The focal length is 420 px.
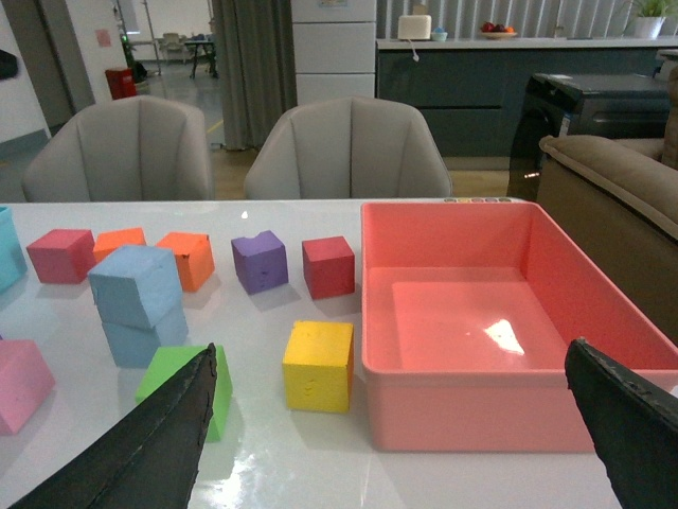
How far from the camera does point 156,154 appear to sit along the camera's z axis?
1.10m

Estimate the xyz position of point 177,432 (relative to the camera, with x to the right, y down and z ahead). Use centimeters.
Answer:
(-3.1, 3.3, 8.0)

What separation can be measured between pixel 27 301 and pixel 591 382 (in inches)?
27.35

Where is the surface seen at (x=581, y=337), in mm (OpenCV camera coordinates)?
(259, 84, 449)

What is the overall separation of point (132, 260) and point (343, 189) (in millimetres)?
734

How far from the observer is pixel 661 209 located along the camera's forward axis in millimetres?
1021

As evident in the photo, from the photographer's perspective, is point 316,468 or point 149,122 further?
point 149,122

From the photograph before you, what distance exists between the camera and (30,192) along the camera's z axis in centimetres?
105.9

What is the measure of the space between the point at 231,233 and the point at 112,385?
36.2 cm

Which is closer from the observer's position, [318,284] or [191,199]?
[318,284]

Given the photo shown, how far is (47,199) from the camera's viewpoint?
1065mm

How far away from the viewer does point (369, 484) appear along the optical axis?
34.7 centimetres

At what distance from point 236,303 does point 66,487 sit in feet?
1.70

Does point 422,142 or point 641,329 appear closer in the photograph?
point 641,329

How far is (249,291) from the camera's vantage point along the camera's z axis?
22.82 inches

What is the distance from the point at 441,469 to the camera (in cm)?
35.6

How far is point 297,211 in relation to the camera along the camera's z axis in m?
0.83

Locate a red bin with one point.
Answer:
(465, 371)
